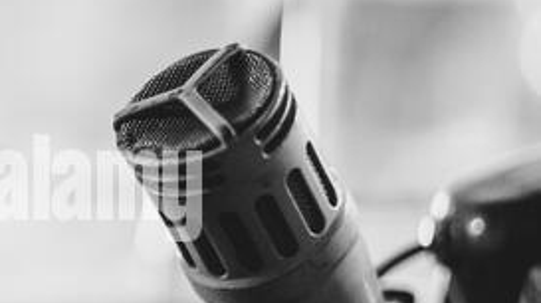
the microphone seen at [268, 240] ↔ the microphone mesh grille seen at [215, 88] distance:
4 centimeters
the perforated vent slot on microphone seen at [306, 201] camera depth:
45 centimeters
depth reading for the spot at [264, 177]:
43 centimeters
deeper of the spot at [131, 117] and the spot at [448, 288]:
the spot at [448, 288]
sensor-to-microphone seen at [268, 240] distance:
44 centimeters
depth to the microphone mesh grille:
43 centimeters
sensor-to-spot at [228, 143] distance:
42 centimeters
